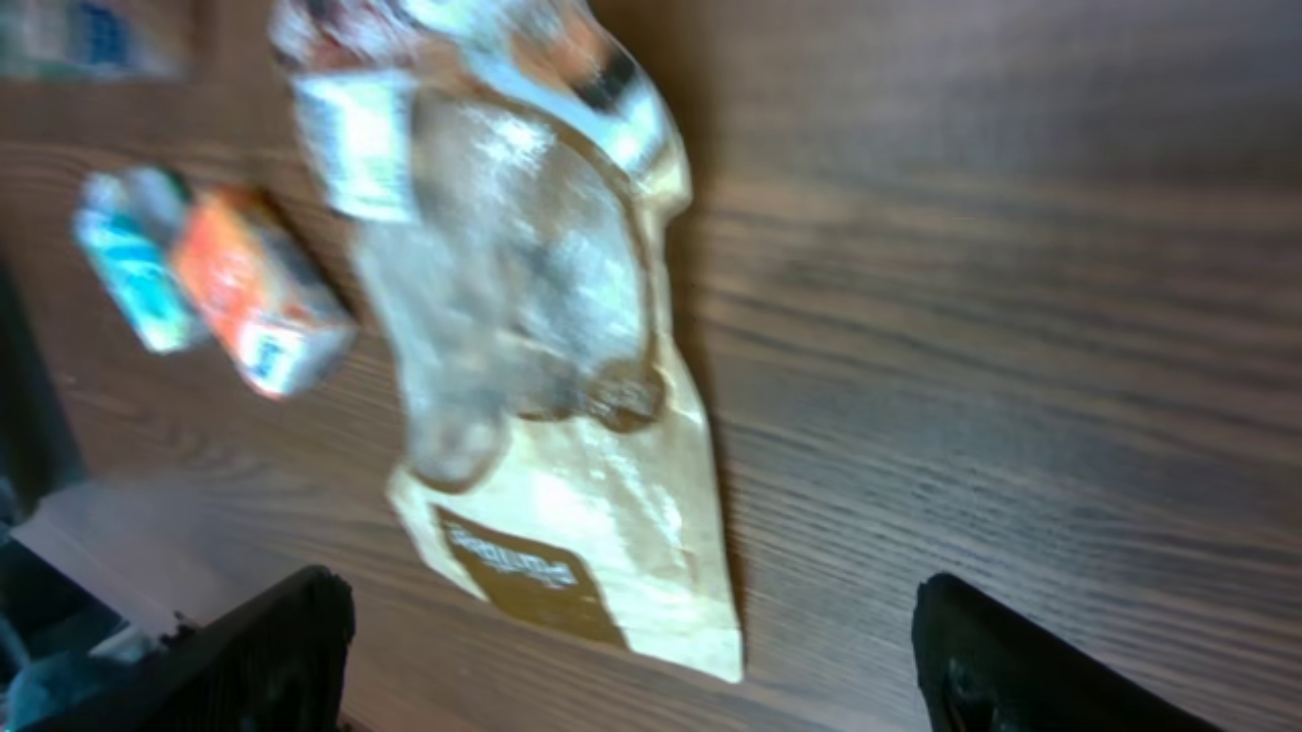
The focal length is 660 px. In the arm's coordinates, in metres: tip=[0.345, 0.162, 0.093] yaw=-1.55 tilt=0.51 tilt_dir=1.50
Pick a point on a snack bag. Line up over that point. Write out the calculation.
Snack bag: pixel (554, 495)
Going straight down, the gripper lands at: (825, 374)
Offset right in the picture ≈ -0.070 m
Offset up in the picture ≈ -0.044 m
Picture right, in the arm's axes = (cos(yaw), sin(yaw)) = (cos(-1.55), sin(-1.55)) = (0.021, -1.000)
Picture up, in the arm's axes = (-sin(yaw), cos(yaw)) = (1.000, 0.021)
Move = offset right * picture right + offset up * picture up = -0.070 * (0.021, -1.000) + (-0.044) * (1.000, 0.021) = (-0.045, 0.069) m
New position = tip + move = (0.345, 0.162) + (-0.045, 0.069) = (0.300, 0.231) m
Distance to move = sqrt((-0.045)^2 + 0.069^2) = 0.082 m
Lined up to begin with (within 0.02 m)? 0.082 >= 0.02, so no
